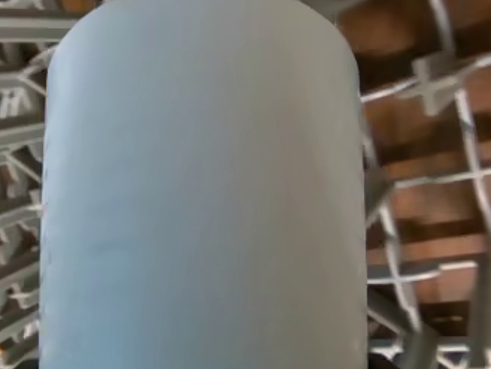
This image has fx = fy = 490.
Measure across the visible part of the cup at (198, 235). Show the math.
True size ≈ 5.9 cm
Opposite edges: (42, 235), (364, 235)
Size in pixels = 364 - 42 = 322 px
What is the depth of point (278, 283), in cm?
7.5
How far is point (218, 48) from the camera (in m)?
0.08
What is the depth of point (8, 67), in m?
0.28
